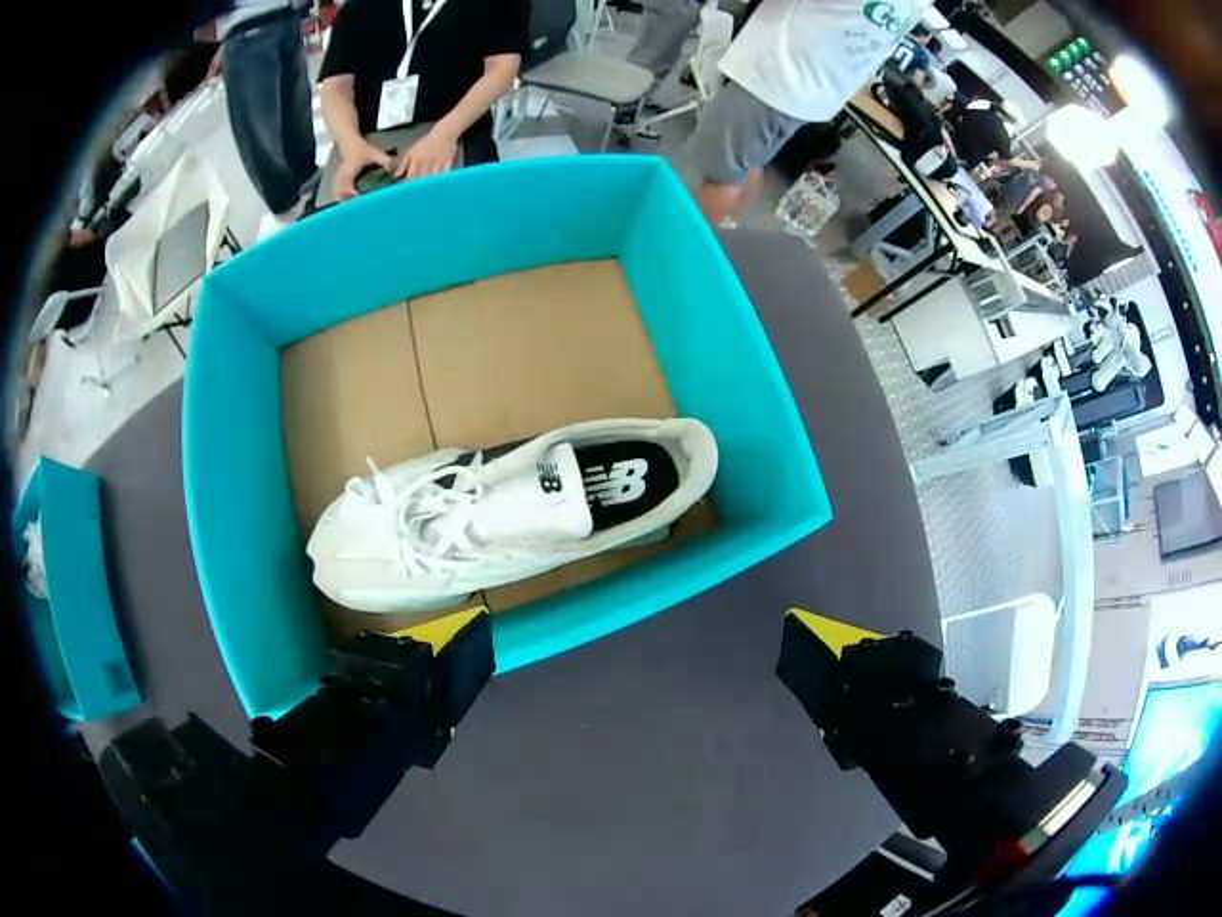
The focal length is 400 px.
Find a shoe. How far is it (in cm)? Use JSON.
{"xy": [451, 524], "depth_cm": 20.7}
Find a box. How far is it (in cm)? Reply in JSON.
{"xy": [413, 239], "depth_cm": 23.4}
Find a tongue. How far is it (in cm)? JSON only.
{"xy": [537, 505], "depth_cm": 21.0}
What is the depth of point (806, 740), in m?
0.345
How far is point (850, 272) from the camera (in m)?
1.604
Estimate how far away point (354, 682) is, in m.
0.054
